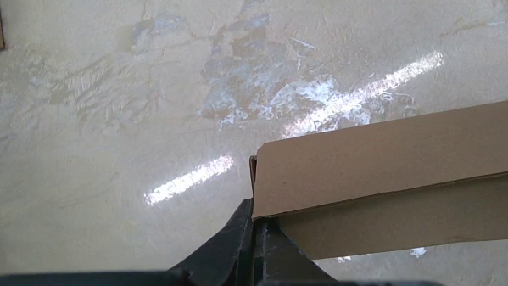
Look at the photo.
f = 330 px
How far would the fingers have to move in a straight line to touch the box located at (451,176)? Tell me briefly.
The distance separating the box located at (451,176) from the fingertips is 7.9 centimetres.
